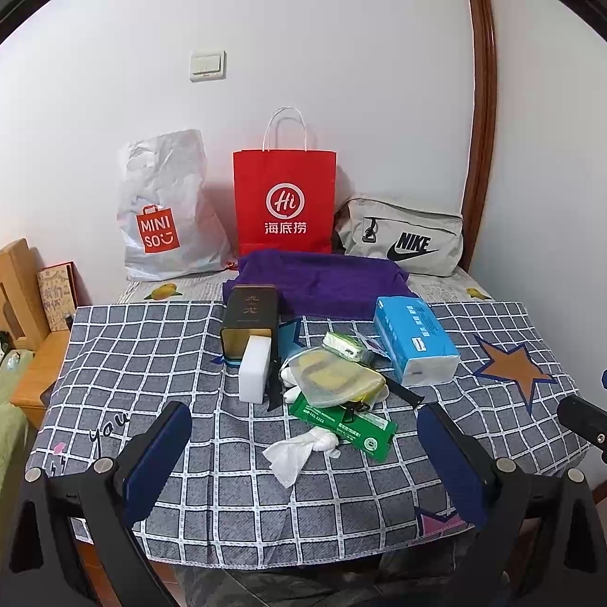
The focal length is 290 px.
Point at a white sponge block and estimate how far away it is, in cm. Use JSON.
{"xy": [256, 361], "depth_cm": 34.3}
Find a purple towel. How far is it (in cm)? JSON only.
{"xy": [323, 285], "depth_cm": 60.2}
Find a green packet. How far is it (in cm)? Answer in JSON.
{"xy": [370, 431], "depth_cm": 31.7}
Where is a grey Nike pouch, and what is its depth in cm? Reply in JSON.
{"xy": [424, 243], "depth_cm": 65.3}
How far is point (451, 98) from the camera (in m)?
0.576
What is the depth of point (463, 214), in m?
0.800
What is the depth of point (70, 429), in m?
0.273
